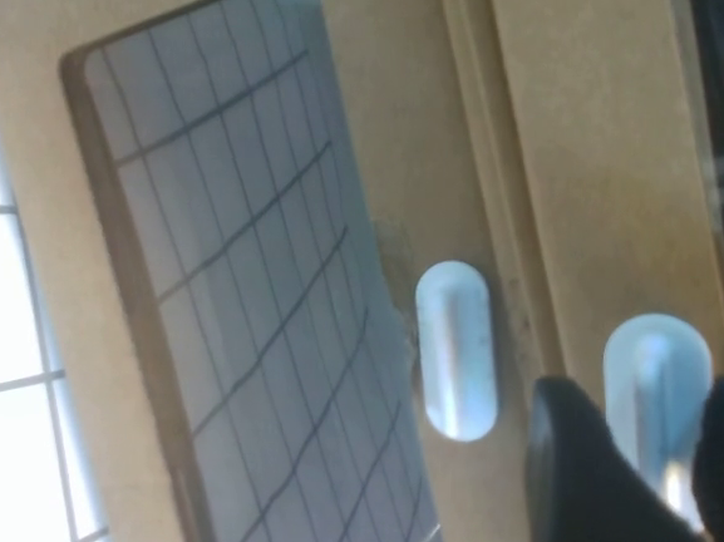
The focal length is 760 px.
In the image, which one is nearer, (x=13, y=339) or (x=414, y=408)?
(x=414, y=408)

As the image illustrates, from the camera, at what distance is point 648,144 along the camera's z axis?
0.455ft

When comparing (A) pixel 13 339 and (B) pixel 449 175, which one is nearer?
(B) pixel 449 175

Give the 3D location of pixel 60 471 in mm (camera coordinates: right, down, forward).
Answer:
(-85, 56, 213)

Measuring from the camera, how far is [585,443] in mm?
91

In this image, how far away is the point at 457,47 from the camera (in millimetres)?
153

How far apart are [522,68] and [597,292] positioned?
45mm

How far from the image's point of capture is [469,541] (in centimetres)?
17.5

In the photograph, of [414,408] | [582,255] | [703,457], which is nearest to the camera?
[703,457]

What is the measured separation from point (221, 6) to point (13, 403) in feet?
0.387

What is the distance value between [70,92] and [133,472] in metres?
0.104

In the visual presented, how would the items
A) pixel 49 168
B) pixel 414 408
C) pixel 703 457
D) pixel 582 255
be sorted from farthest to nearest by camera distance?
pixel 49 168 > pixel 414 408 > pixel 582 255 > pixel 703 457

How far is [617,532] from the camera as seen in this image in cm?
7.1

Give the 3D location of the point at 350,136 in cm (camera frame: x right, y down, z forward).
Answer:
(-0.2, -3.0, 16.8)

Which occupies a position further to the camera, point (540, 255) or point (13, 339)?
point (13, 339)

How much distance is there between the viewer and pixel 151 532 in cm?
21.2

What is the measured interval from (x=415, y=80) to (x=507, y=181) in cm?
2.9

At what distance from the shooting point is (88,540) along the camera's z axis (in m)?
0.217

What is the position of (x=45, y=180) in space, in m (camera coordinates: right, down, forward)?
(-0.085, -0.024, 0.205)

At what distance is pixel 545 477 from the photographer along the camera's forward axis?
102 mm

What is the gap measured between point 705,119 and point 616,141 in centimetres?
1.5

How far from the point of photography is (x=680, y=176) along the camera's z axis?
137mm

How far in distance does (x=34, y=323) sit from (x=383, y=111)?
12.0 centimetres
